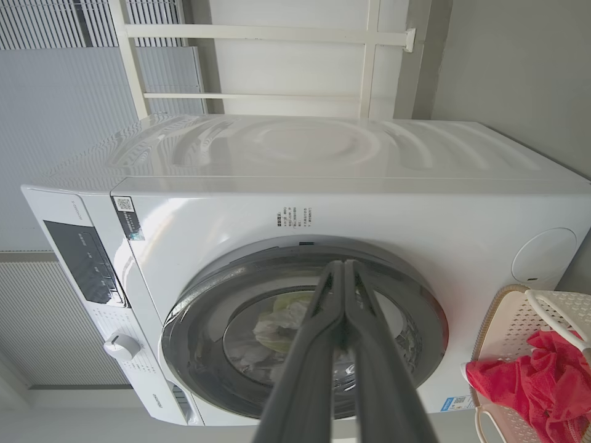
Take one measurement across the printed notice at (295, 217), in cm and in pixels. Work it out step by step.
Real size ≈ 4.5 cm
Edge pixels: (276, 217), (313, 217)
Size in pixels = 313 − 276 = 37 px
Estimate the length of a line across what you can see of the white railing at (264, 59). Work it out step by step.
Real size ≈ 75.4 cm
Edge pixels: (122, 59), (374, 59)
Size in pixels = 374 − 122 = 252 px
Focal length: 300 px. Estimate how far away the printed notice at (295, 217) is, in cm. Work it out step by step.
Distance = focal length × real size / size in pixels = 300 × 4.5 / 37 = 36.5 cm
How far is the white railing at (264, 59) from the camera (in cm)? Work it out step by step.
Distance = focal length × real size / size in pixels = 300 × 75.4 / 252 = 89.8 cm
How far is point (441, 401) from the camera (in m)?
0.659
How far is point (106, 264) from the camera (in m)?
0.421
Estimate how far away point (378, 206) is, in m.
0.379
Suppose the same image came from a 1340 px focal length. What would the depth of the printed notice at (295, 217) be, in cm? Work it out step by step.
Distance = focal length × real size / size in pixels = 1340 × 4.5 / 37 = 163.0 cm
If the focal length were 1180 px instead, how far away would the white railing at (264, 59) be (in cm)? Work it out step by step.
Distance = focal length × real size / size in pixels = 1180 × 75.4 / 252 = 353.1 cm
